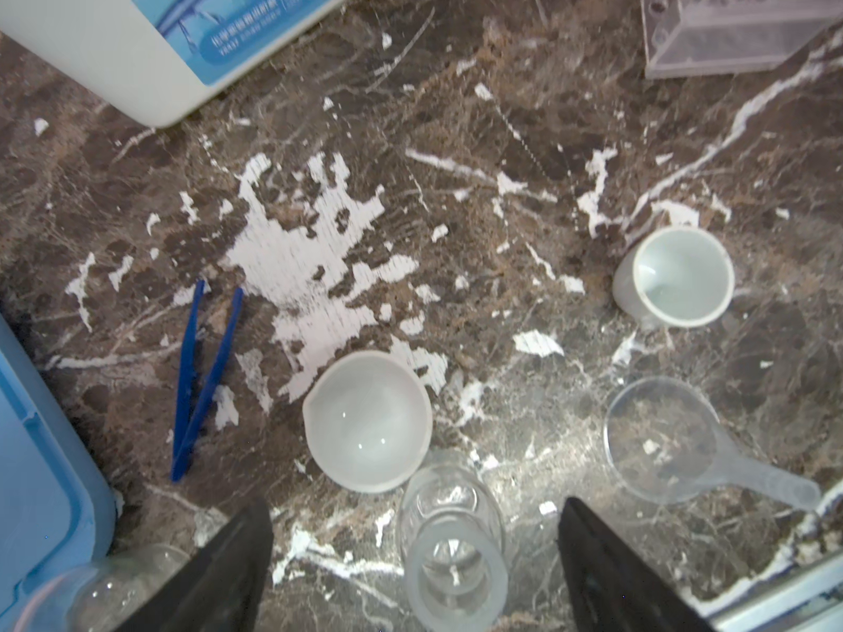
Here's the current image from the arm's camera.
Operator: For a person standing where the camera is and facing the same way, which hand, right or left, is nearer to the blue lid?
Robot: left
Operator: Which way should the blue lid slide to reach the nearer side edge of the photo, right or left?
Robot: left
